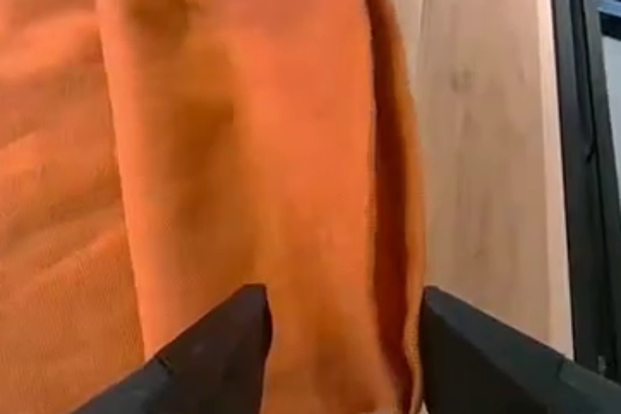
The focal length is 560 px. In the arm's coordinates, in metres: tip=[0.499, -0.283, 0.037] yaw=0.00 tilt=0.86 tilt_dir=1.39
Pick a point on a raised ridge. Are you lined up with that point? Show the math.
Raised ridge: at (316, 246)
Spot straight below the gripper: (306, 348)
Offset right in the image ≈ 0.001 m
Offset up in the image ≈ 0.024 m
Image right, in the arm's axes = (cos(yaw), sin(yaw)) = (cos(0.00), sin(0.00)) = (1.000, 0.000)
Image up, in the arm's axes = (-sin(yaw), cos(yaw)) = (0.000, 1.000)
Move = offset right * image right + offset up * image up = 0.001 * (1.000, 0.000) + 0.024 * (0.000, 1.000) = (0.001, 0.024) m
New position = tip + move = (0.499, -0.283) + (0.001, 0.024) = (0.500, -0.259) m
Length of the move = sqrt(0.001^2 + 0.024^2) = 0.024 m
Lined up (within 0.02 m)? 0.024 >= 0.02, so no
